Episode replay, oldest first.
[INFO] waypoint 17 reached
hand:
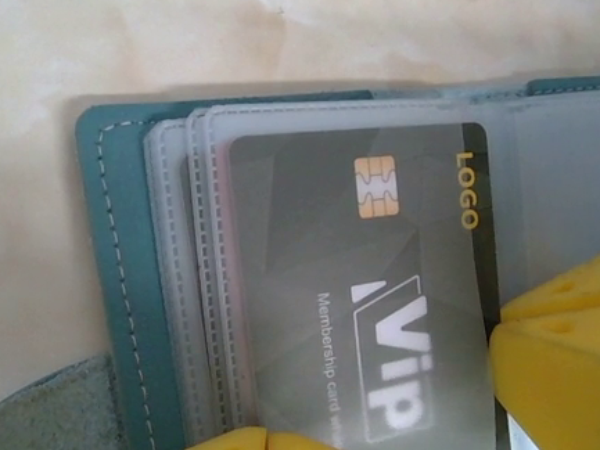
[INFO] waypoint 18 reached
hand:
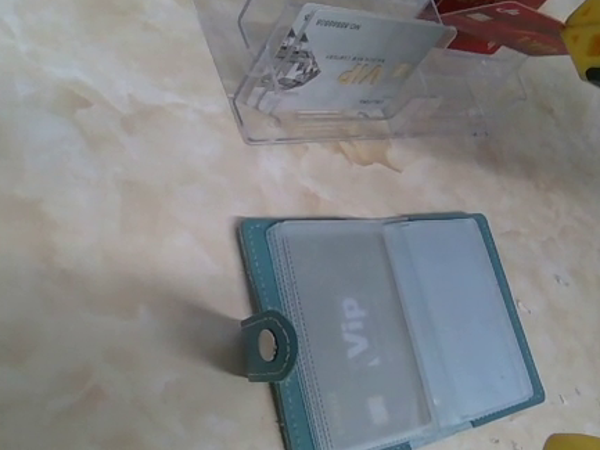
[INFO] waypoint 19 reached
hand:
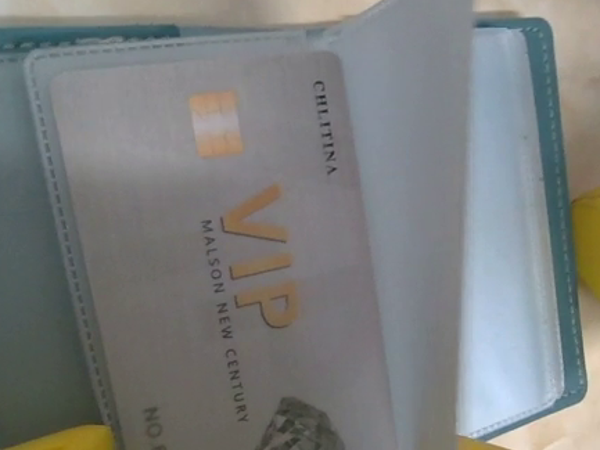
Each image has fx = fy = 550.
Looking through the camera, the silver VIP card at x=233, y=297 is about 10.2 cm away.
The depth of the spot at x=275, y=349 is 10.6 cm.
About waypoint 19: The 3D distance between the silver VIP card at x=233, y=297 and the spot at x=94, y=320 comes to 2.5 cm.
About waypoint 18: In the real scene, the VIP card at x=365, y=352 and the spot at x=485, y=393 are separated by 7.1 cm, point to point.
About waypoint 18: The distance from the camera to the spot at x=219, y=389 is 18.8 cm.
